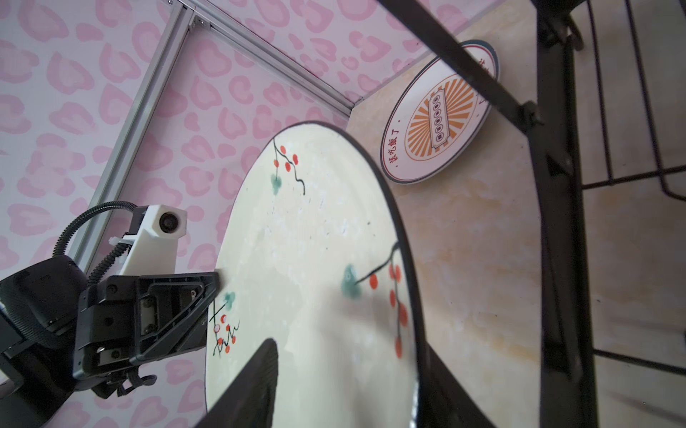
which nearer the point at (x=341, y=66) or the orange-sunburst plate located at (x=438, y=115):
orange-sunburst plate located at (x=438, y=115)
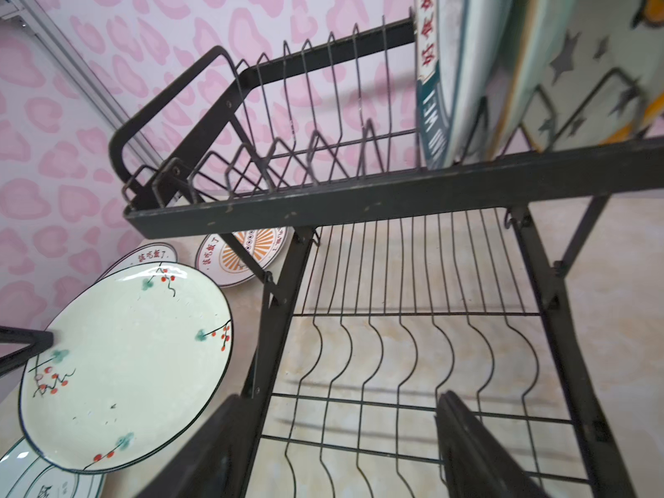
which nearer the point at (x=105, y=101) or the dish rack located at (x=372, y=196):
dish rack located at (x=372, y=196)
